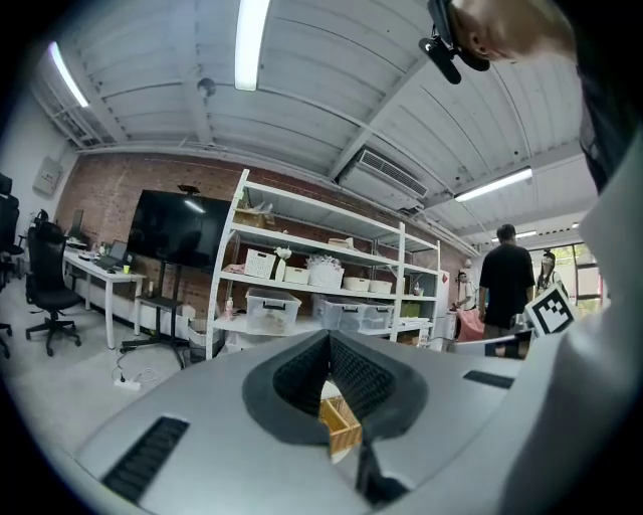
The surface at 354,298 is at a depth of 2.12 meters.
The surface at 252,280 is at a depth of 1.19 meters.
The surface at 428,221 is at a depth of 2.74 meters.
